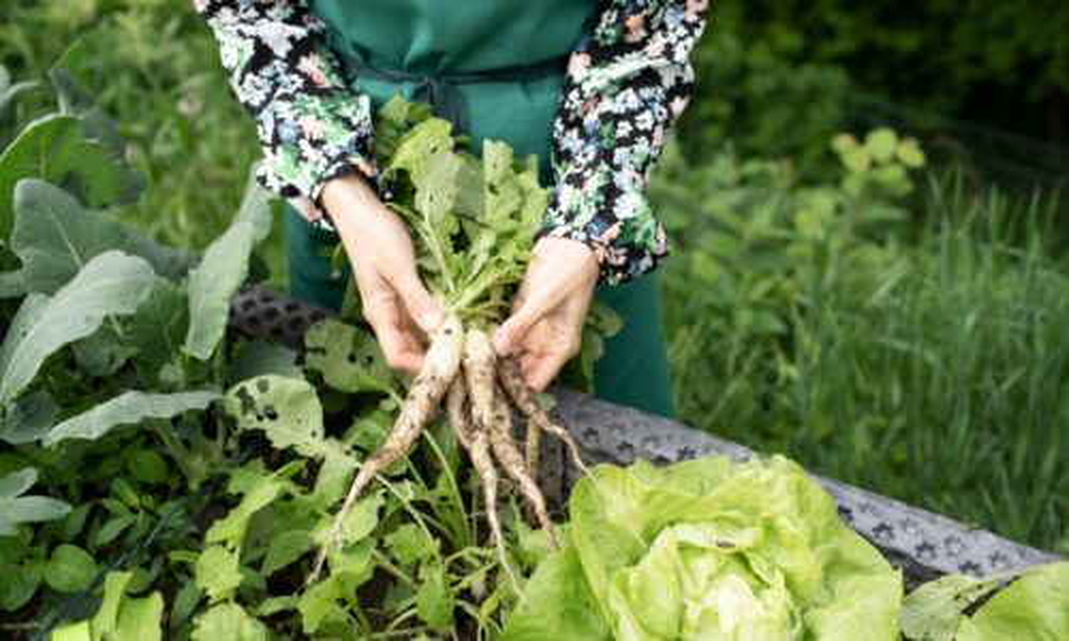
Please, the length of the thin white root @ [405, 421] in m? Return JSON.
Answer:
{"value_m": 0.25}
Please tell me how long the root vegetable bunch @ [473, 295] is. [m] Return JSON.
Answer:
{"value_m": 0.39}
